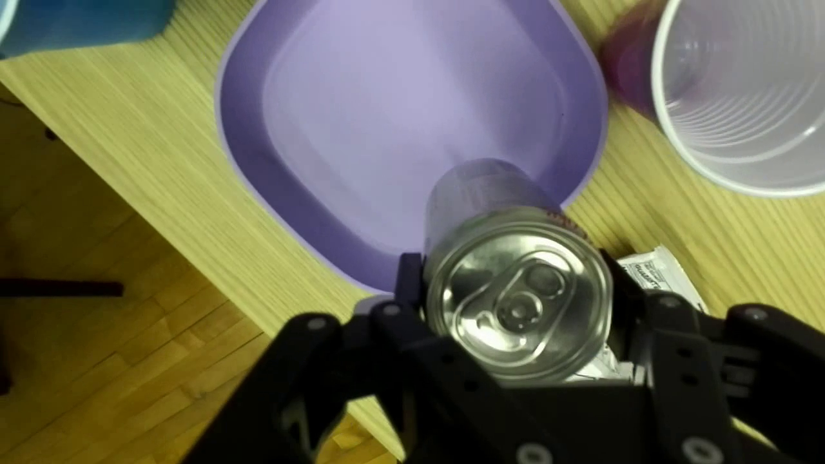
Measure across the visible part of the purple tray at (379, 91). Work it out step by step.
Physical size ≈ 20.1 cm
Edge pixels: (224, 145), (602, 145)
Size in pixels = 602 - 224 = 378 px
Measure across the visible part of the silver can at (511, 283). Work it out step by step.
Physical size ≈ 5.7 cm
Edge pixels: (453, 226), (590, 361)
Size in pixels = √((590 - 453)² + (361 - 226)²) = 192 px
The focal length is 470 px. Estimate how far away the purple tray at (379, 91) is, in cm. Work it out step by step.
Depth = focal length × physical size / size in pixels = 470 × 20.1 / 378 = 25.0 cm
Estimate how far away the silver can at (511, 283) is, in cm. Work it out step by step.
Depth = focal length × physical size / size in pixels = 470 × 5.7 / 192 = 14.0 cm
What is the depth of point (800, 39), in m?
0.194
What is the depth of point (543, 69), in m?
0.256
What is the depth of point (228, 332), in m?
1.203
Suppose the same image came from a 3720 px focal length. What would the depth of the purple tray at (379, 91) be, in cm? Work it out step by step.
Depth = focal length × physical size / size in pixels = 3720 × 20.1 / 378 = 197.8 cm
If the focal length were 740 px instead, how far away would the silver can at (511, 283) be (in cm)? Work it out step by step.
Depth = focal length × physical size / size in pixels = 740 × 5.7 / 192 = 22.0 cm
